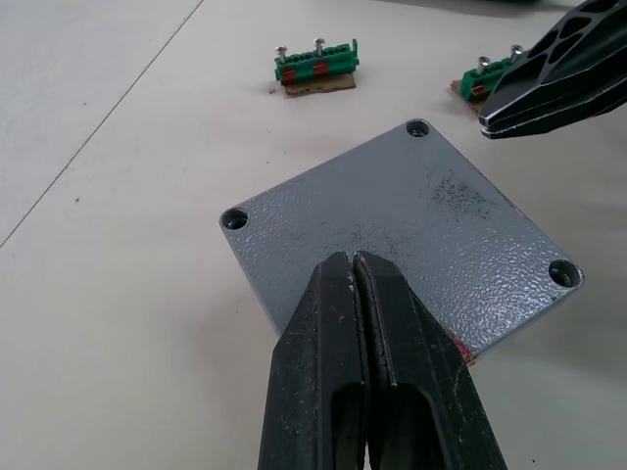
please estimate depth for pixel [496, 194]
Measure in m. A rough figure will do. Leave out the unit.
0.12

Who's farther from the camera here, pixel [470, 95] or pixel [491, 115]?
pixel [470, 95]

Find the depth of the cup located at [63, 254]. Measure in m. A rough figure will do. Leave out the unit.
no cup visible

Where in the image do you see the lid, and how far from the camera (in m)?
[411, 220], 0.11 m

